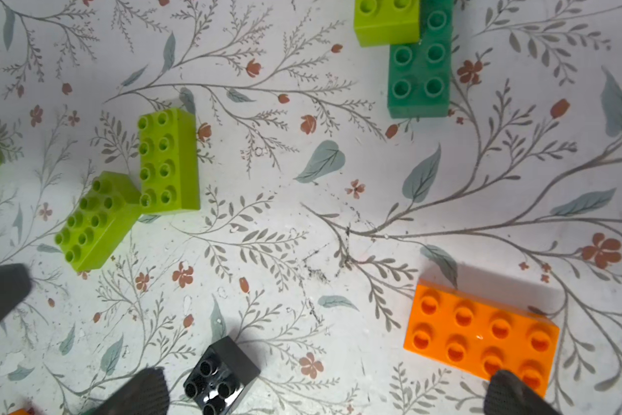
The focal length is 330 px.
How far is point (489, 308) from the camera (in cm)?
16.0
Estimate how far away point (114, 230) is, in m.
0.240
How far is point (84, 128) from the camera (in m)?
0.272
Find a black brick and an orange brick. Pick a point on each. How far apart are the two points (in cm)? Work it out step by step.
Black brick: pixel (221, 379), depth ~ 20.1 cm
Orange brick: pixel (482, 335), depth ~ 16.0 cm
Offset across the image ~ 14.4 cm
Depth offset = 20.1 - 16.0 = 4.1 cm
Distance = sqrt(offset across the image**2 + depth offset**2) = sqrt(14.4**2 + 4.1**2) = 15.0 cm
